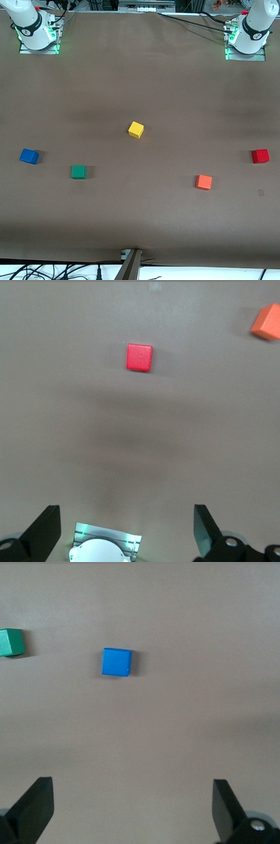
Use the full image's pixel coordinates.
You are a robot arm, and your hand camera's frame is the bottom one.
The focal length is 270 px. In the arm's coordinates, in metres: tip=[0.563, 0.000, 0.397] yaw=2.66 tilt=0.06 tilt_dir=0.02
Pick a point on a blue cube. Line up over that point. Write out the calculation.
Blue cube: at (116, 662)
Spot straight below the gripper: (156, 687)
Gap right in the picture ≈ -0.073 m
Gap up in the picture ≈ 0.055 m
Picture right, in the arm's axes = (cos(yaw), sin(yaw)) = (cos(2.66), sin(2.66)) = (-0.886, 0.463)
Picture up, in the arm's axes = (-sin(yaw), cos(yaw)) = (-0.463, -0.886)
Move = gap right * picture right + gap up * picture up = -0.073 * (-0.886, 0.463) + 0.055 * (-0.463, -0.886) = (0.039, -0.083) m
Goal = tip + move = (0.563, 0.000) + (0.039, -0.083) = (0.602, -0.083) m
Distance to move = sqrt(0.039^2 + (-0.083)^2) = 0.092 m
Lined up already (within 0.02 m)? 0.092 >= 0.02, so no
